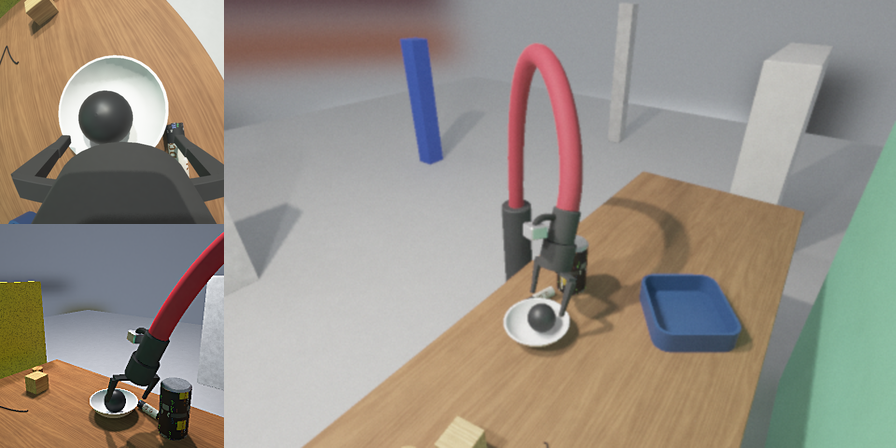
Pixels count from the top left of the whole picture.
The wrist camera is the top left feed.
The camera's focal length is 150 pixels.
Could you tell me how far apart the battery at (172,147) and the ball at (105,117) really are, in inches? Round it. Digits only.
3
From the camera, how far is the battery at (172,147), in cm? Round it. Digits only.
15
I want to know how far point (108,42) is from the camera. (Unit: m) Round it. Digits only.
0.21
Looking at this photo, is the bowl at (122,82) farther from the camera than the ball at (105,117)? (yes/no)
Yes
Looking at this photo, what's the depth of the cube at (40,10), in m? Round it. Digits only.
0.23
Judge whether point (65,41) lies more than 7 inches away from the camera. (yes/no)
Yes
